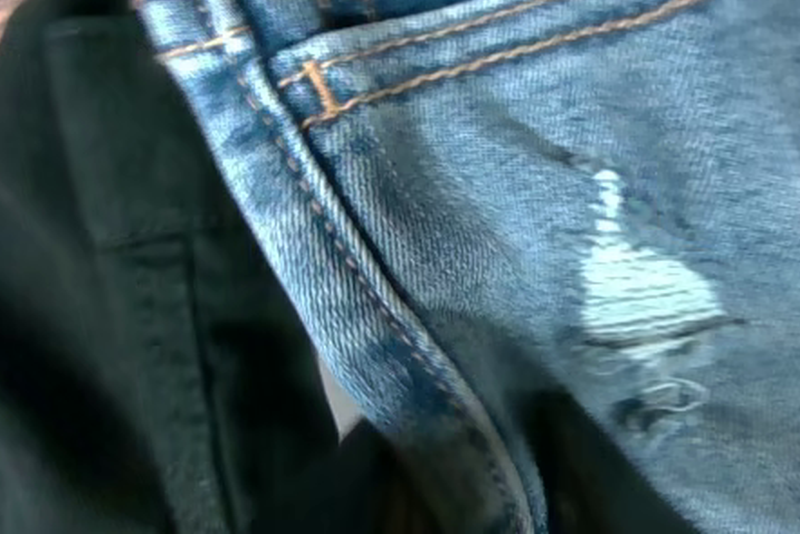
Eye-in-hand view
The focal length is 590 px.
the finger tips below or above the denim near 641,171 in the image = below
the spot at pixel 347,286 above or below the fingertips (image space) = above
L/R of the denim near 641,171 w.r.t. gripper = right
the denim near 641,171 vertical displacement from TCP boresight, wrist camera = up by 4.2 cm
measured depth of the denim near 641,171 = 8.1 cm
